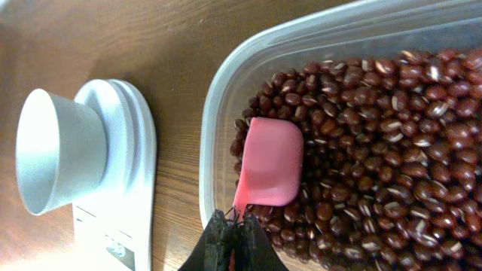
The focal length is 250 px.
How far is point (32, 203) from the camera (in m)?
0.242
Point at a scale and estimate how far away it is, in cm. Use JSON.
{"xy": [113, 211], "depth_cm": 26.5}
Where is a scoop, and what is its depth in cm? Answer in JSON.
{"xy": [268, 185], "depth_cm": 10.7}
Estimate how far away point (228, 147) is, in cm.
12.5
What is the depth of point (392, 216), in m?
0.096
